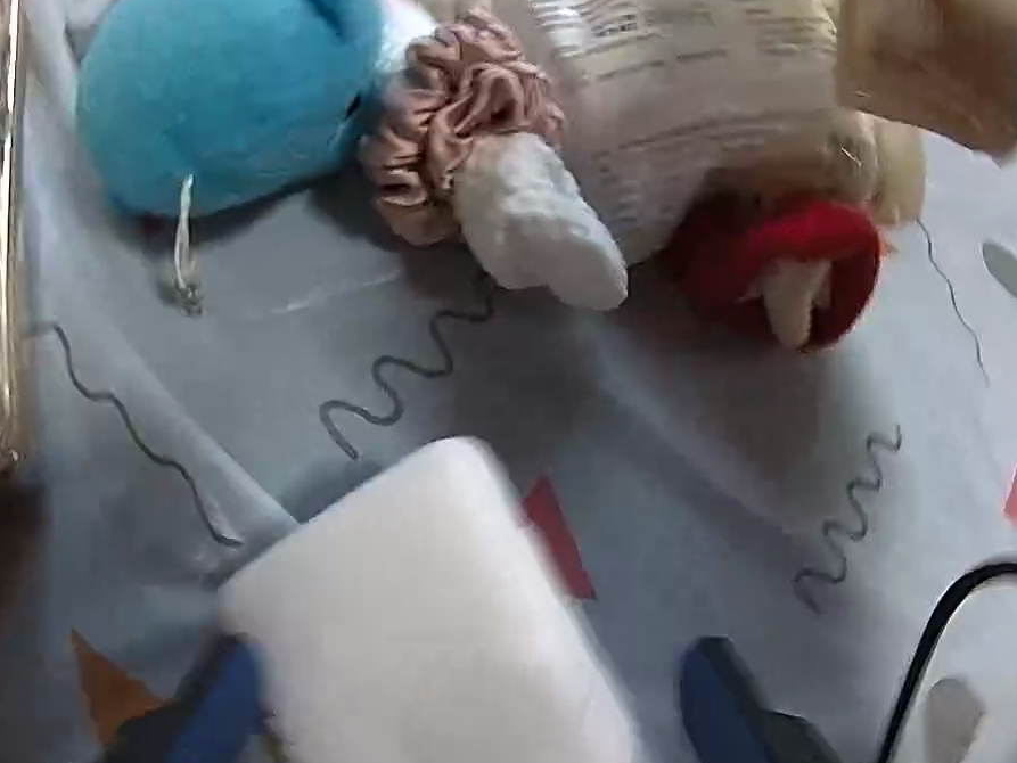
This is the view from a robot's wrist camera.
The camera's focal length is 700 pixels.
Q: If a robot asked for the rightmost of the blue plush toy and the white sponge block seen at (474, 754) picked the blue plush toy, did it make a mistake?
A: Yes
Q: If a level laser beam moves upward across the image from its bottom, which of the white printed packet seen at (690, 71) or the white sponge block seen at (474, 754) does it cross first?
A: The white sponge block
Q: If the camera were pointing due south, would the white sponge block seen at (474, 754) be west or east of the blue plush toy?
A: West
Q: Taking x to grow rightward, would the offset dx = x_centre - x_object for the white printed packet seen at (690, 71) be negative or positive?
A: Negative
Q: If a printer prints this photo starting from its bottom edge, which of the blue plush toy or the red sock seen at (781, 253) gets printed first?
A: The red sock
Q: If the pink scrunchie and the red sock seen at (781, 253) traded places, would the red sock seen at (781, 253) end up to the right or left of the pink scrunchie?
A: Left
